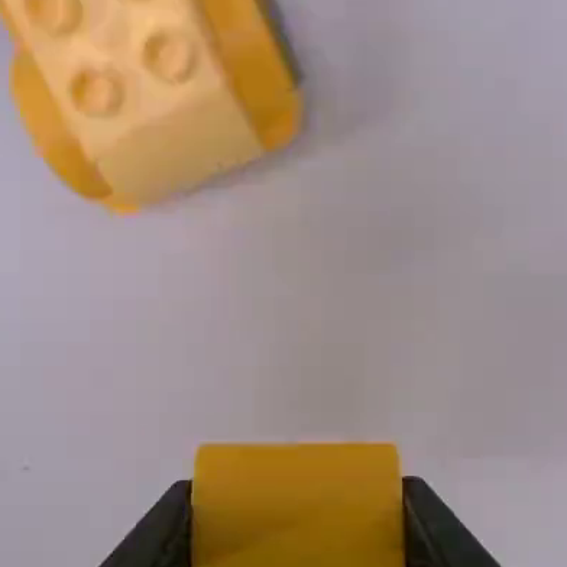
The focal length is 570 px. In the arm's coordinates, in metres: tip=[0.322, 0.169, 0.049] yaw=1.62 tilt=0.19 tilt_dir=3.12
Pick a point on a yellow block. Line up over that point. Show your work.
Yellow block: at (298, 548)
Where the gripper would land: (303, 511)
Gap right in the image ~ -0.001 m
Gap up in the image ~ 0.002 m
Image right, in the arm's axes = (cos(yaw), sin(yaw)) = (cos(1.62), sin(1.62)) = (-0.049, 0.999)
Image up, in the arm's axes = (-sin(yaw), cos(yaw)) = (-0.999, -0.049)
Move = gap right * image right + gap up * image up = -0.001 * (-0.049, 0.999) + 0.002 * (-0.999, -0.049) = (-0.002, -0.001) m
Goal = tip + move = (0.322, 0.169) + (-0.002, -0.001) = (0.320, 0.168) m
Distance to move = sqrt((-0.002)**2 + (-0.001)**2) = 0.002 m
Already lined up (within 0.02 m)? 0.002 < 0.02, so yes
